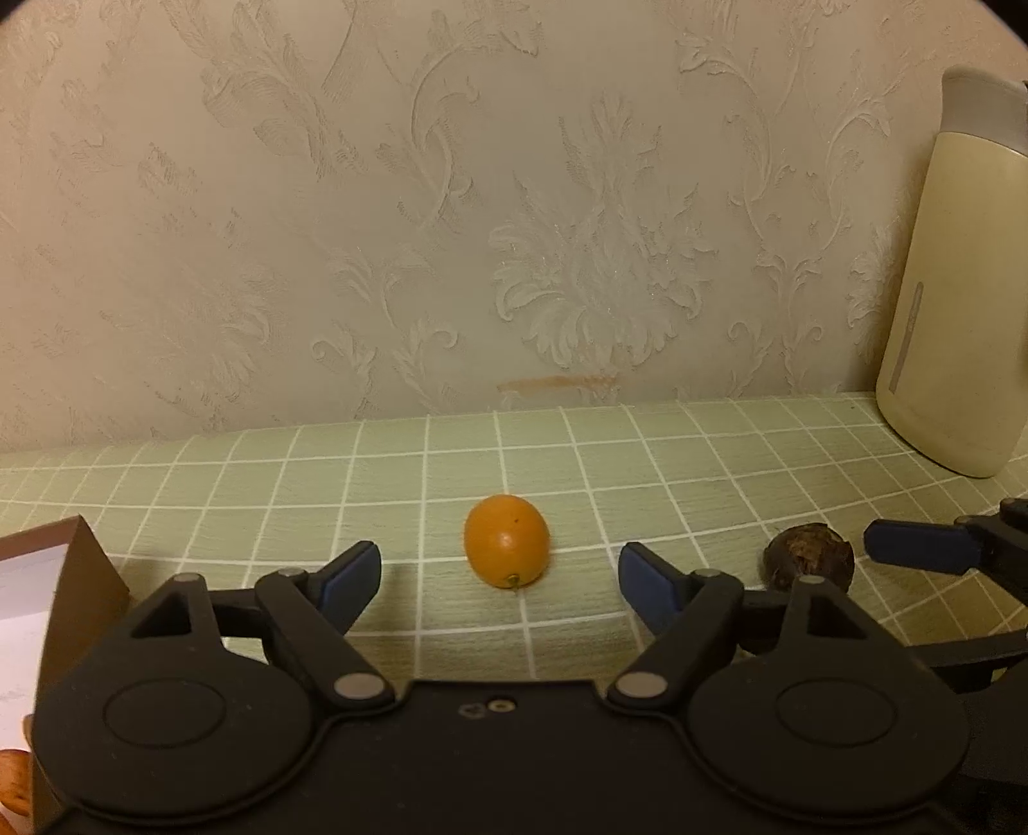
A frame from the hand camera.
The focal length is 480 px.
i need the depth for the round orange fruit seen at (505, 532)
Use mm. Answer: 162
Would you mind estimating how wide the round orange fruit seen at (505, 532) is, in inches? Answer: 1.2
